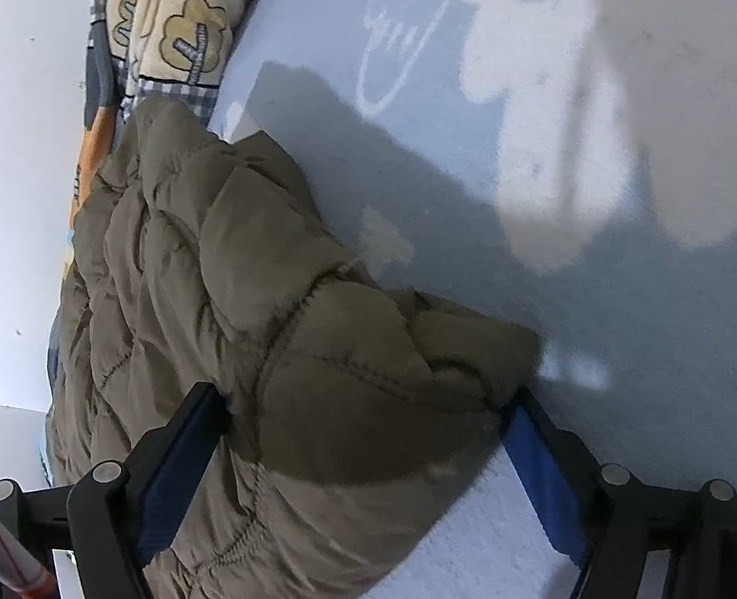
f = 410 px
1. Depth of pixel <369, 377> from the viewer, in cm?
Its depth is about 8.1 cm.
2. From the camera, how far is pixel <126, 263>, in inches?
It's roughly 6.4 in from the lens.
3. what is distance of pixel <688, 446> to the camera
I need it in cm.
I'd say 7.0 cm.
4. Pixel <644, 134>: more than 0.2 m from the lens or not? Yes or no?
no
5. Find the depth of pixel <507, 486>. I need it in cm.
11.1 cm or so.
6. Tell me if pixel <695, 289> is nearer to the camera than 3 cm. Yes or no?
no
